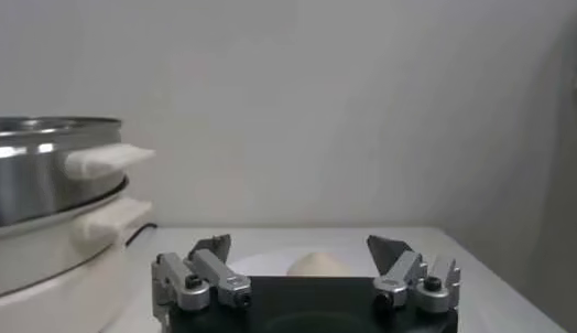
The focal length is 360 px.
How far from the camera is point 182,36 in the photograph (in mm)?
598

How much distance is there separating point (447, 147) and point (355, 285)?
0.57 meters

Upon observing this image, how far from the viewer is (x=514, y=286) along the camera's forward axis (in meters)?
0.74

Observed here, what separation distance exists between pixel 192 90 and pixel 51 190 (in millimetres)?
365

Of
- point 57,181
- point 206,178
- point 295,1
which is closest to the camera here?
point 57,181

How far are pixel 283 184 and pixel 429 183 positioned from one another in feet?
0.91

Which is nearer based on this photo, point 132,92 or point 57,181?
point 57,181

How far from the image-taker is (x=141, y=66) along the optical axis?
0.60 m

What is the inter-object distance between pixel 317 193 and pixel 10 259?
482mm

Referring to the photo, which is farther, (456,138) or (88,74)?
(456,138)

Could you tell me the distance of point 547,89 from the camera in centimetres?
65.3

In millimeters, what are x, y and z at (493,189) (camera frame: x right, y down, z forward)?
(393, 43, 693)

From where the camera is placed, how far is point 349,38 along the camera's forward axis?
0.61 meters

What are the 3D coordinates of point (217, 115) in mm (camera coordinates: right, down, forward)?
(-125, -90, 631)

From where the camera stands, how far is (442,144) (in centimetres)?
66.6

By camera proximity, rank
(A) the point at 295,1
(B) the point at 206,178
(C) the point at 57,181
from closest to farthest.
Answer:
1. (C) the point at 57,181
2. (A) the point at 295,1
3. (B) the point at 206,178

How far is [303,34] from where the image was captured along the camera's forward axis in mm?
608

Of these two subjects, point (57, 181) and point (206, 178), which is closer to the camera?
point (57, 181)

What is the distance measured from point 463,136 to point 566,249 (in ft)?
1.10

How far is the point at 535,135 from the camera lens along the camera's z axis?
0.67 m

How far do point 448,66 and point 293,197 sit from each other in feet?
1.19

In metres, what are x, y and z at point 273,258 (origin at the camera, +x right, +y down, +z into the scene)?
(-0.023, 0.140, 0.554)

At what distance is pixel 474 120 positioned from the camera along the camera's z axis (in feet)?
2.16
